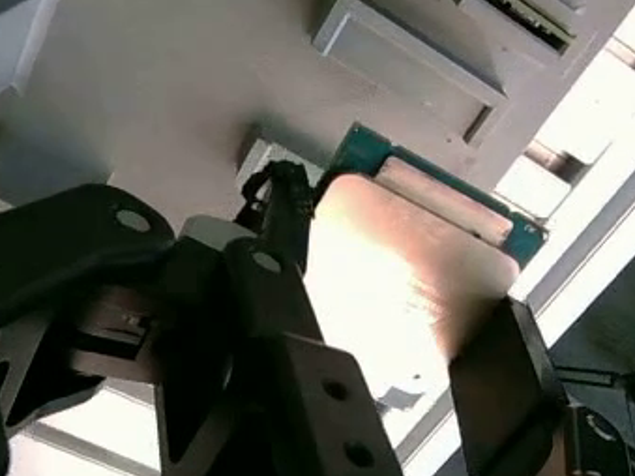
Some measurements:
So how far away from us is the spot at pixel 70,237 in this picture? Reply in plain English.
From the lens, the spot at pixel 70,237 is about 10.1 centimeters away.
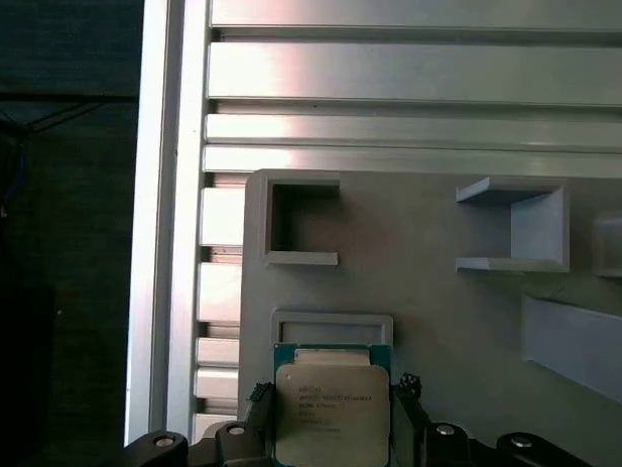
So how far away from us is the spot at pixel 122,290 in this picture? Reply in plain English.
From the lens, the spot at pixel 122,290 is about 105.7 centimeters away.
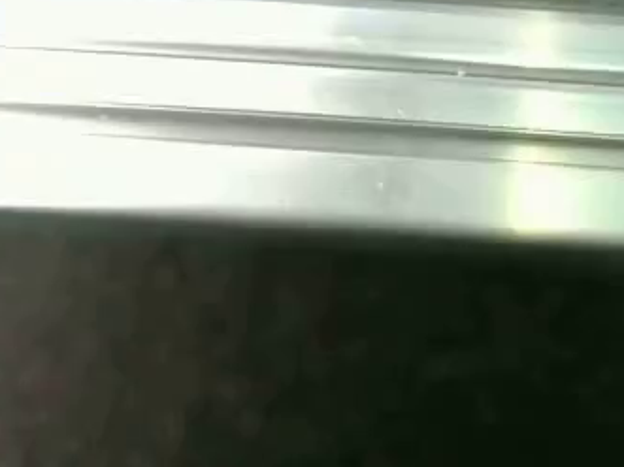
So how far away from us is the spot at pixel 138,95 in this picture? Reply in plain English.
From the lens, the spot at pixel 138,95 is about 19.1 centimeters away.
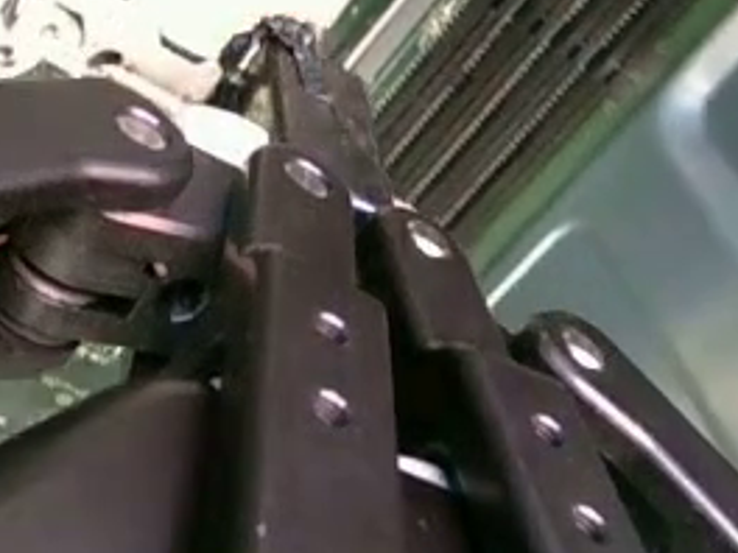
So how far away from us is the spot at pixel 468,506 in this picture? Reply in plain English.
From the lens, the spot at pixel 468,506 is about 9.7 centimeters away.
